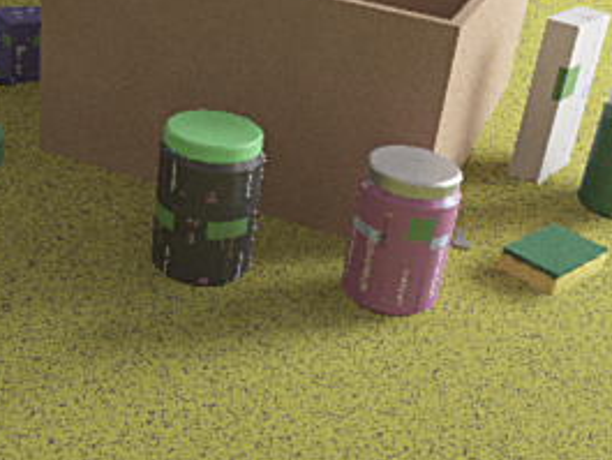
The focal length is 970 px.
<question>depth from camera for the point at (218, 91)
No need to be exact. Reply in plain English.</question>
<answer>The estimated depth of the point at (218, 91) from the camera is 0.90 m.</answer>
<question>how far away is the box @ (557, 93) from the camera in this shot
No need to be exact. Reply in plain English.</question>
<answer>The depth of the box @ (557, 93) is 1.05 m.</answer>
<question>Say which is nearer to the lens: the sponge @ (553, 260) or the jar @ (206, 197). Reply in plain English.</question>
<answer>Between the sponge @ (553, 260) and the jar @ (206, 197), the one closer to the camera is the jar.</answer>
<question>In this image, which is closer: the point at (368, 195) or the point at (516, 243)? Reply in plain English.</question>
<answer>Between the point at (368, 195) and the point at (516, 243), the one more in the foreground is the point at (368, 195).</answer>
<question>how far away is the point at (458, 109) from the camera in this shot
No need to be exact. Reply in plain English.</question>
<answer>Seen from the camera, the point at (458, 109) lies at a depth of 0.94 m.</answer>
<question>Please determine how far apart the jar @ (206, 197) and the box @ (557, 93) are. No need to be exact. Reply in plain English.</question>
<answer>The straight-line distance between the jar @ (206, 197) and the box @ (557, 93) is 0.48 m.</answer>
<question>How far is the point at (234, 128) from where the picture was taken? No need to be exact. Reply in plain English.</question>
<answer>The distance from the camera to the point at (234, 128) comes out to 0.78 m.</answer>
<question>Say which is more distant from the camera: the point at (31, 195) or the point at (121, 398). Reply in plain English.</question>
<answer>Of the point at (31, 195) and the point at (121, 398), the camera is farther from the point at (31, 195).</answer>
